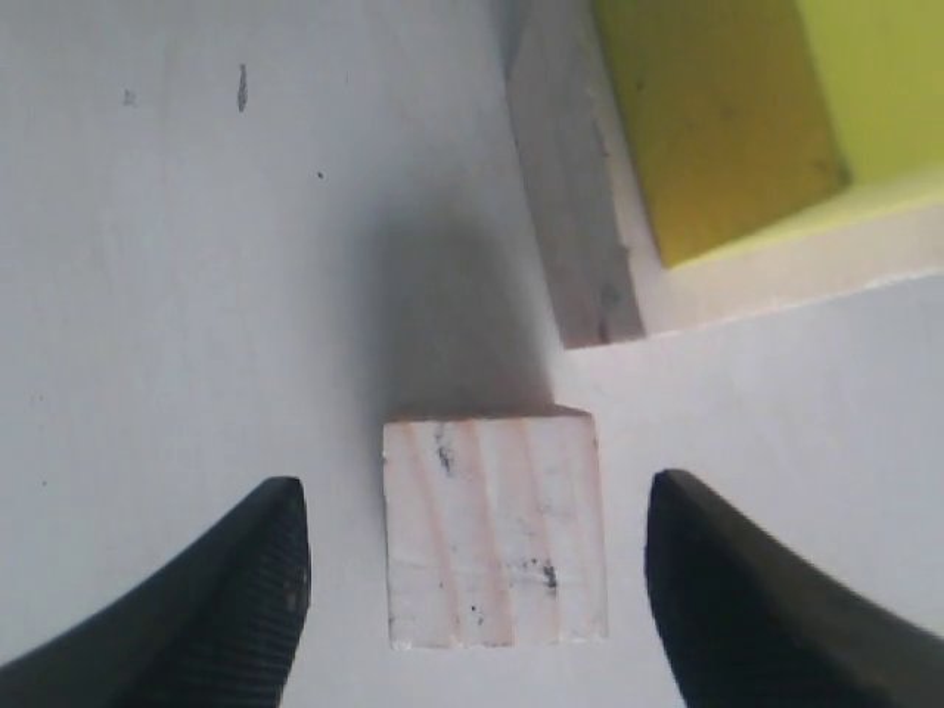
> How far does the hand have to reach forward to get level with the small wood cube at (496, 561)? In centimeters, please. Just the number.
2.6
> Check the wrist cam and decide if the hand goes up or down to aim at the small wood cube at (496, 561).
down
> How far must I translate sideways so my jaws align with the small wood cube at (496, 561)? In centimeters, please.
right: 0.4
